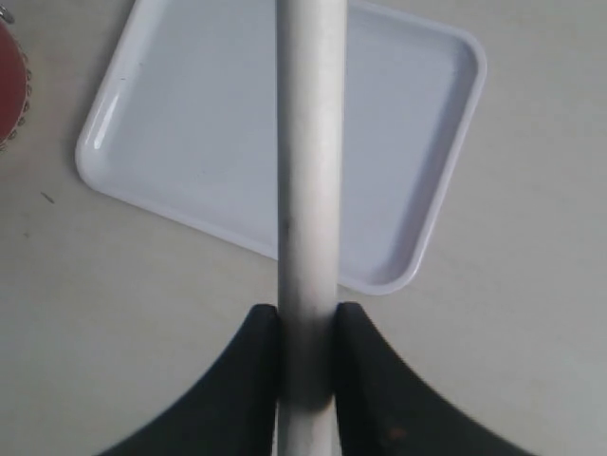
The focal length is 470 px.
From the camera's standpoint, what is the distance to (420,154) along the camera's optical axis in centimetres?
32.5

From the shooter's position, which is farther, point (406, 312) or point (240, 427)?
point (406, 312)

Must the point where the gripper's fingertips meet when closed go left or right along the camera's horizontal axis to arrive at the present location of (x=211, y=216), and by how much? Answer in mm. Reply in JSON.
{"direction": "left", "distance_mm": 67}

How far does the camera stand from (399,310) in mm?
314

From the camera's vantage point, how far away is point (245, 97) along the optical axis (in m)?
0.346

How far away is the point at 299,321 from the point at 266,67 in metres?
0.278

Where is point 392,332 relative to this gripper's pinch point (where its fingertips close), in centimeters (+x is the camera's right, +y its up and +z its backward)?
(5.9, -4.8, -19.3)

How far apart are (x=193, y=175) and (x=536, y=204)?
0.237 m

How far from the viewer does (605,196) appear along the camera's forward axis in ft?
1.004

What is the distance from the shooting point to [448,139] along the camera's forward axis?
0.323 m

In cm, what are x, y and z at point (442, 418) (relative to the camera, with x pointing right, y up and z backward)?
(2.1, -3.1, -7.0)

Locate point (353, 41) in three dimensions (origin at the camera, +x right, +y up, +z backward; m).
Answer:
(0.037, 0.122, -0.340)

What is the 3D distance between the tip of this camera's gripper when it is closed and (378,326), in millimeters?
206

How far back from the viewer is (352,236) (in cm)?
32.4

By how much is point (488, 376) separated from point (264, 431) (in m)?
0.261

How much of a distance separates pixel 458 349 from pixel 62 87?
34.8 cm

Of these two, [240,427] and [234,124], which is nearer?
[240,427]

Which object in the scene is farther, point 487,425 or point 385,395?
point 487,425

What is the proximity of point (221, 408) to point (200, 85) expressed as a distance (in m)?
0.311

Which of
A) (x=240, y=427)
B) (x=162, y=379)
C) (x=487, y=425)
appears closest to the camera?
(x=240, y=427)

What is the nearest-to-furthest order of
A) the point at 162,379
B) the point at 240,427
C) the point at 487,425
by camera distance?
the point at 240,427 → the point at 487,425 → the point at 162,379

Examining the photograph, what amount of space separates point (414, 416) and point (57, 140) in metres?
0.367

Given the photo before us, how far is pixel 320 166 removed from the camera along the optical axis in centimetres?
9.4

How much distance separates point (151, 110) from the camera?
354mm

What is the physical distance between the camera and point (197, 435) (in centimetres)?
6.5

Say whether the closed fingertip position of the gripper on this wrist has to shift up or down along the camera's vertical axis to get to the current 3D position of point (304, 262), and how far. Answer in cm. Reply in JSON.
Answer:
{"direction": "up", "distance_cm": 2.3}

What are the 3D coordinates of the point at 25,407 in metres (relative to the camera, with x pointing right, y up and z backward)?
(-0.201, -0.143, -0.343)
